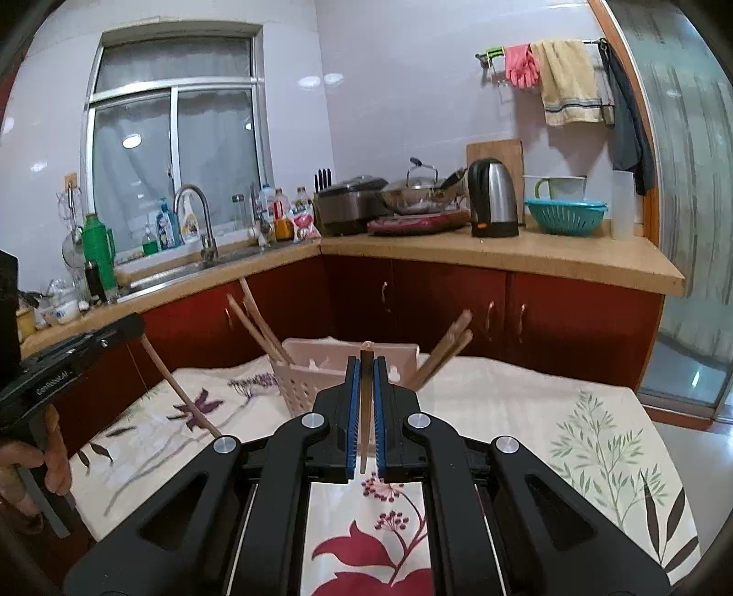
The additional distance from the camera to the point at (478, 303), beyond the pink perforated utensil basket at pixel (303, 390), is 314 millimeters.
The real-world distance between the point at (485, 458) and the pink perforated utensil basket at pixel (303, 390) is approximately 300 millimeters.
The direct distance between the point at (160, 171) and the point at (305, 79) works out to 1080 millimeters.
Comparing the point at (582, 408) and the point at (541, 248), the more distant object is the point at (541, 248).
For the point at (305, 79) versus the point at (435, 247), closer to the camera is the point at (435, 247).
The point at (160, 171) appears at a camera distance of 1122 millimeters.
